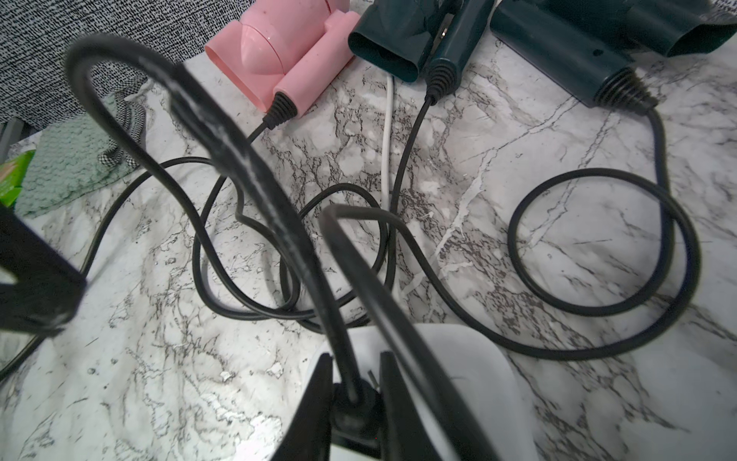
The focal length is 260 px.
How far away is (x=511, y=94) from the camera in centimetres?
22.4

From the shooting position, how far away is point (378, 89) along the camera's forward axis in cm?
25.9

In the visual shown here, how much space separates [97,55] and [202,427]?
0.18 meters

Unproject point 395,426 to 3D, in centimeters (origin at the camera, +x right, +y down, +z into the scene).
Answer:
(0.9, 4.6, 6.3)

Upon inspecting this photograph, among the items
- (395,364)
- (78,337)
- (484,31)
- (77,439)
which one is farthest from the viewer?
(484,31)

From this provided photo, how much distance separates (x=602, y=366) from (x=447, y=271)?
0.280 ft

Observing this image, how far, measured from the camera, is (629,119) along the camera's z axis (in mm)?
192

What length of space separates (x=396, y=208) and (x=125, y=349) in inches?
8.40

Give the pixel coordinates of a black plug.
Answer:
(356, 417)

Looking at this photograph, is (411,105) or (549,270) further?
(411,105)

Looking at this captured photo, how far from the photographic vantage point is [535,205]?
0.577 feet

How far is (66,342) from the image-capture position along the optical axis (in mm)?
192

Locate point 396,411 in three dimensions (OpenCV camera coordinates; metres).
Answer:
(0.010, 0.045, 0.066)

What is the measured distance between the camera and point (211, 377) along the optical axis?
163 mm

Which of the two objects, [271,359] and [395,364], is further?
[271,359]

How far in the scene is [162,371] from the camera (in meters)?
0.17

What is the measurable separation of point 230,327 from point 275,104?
180 mm

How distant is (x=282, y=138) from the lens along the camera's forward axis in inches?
9.91
